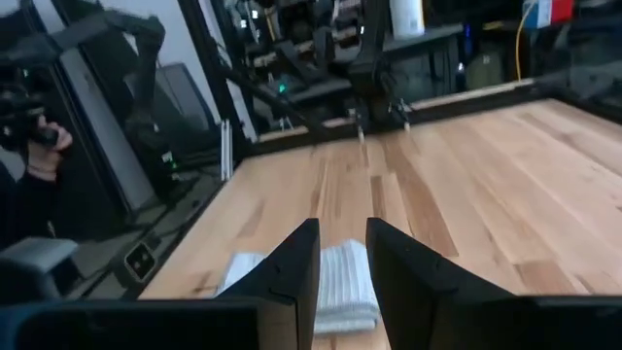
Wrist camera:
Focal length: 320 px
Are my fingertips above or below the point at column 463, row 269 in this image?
The fingertips appear above the point at column 463, row 269 in the image.

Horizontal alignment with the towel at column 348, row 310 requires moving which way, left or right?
The answer is right.

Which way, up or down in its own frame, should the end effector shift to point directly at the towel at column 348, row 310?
Move down.

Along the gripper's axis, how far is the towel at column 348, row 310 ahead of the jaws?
The towel at column 348, row 310: 136 millimeters.

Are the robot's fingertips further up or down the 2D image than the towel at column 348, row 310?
The robot's fingertips are further up in the 2D image.

